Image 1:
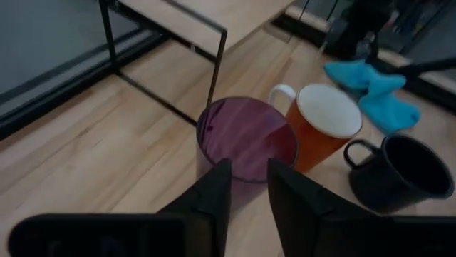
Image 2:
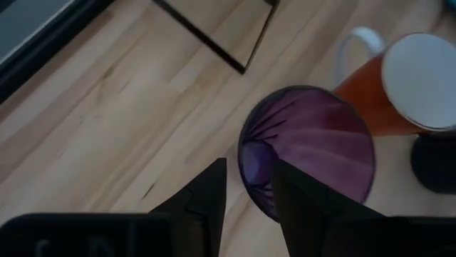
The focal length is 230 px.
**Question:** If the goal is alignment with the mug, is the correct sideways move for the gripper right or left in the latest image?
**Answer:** Right

